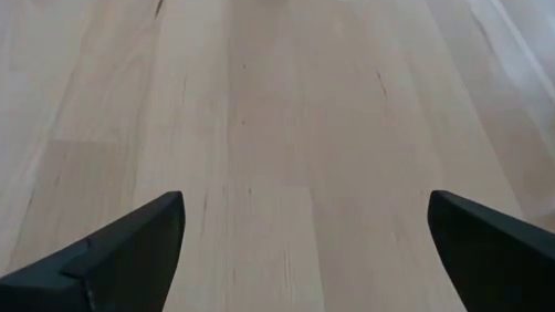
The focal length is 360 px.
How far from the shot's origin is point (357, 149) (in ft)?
0.750

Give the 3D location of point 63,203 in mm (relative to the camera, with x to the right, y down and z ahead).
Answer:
(-104, 23, 173)

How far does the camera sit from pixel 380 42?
292 millimetres

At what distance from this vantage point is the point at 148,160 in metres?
0.194

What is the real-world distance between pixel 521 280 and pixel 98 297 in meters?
0.081

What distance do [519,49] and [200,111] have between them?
0.989 ft

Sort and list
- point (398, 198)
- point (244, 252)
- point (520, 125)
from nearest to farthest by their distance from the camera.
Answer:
point (244, 252) < point (398, 198) < point (520, 125)

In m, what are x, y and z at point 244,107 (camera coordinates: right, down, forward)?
(-0.021, -0.031, 0.227)

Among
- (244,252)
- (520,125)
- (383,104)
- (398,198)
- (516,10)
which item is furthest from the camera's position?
(516,10)

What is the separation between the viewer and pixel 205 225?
183mm

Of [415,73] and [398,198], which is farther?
[415,73]

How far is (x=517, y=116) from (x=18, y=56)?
1.155 ft

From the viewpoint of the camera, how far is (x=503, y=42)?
330 millimetres

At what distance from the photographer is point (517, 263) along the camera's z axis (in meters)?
0.074

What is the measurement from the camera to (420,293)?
0.620ft

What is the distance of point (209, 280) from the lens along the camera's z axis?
17.0 cm

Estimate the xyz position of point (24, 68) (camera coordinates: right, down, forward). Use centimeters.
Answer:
(-15.0, -5.2, 20.7)

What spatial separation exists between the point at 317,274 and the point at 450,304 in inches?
2.85

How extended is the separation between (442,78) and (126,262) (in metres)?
0.280

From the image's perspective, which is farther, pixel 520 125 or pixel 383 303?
pixel 520 125

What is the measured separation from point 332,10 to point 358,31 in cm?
3.0

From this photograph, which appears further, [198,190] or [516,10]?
[516,10]

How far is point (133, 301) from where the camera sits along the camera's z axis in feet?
0.244
